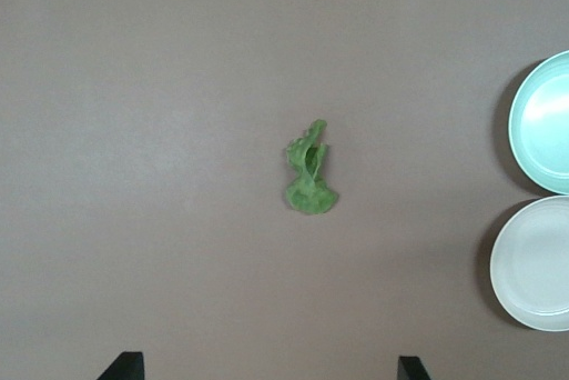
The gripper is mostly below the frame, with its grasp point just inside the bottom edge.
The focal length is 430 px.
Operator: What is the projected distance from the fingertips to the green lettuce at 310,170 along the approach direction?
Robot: roughly 0.436 m
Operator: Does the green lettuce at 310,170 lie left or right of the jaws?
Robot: right
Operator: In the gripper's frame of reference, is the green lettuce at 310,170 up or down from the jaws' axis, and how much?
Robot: up 0.085 m
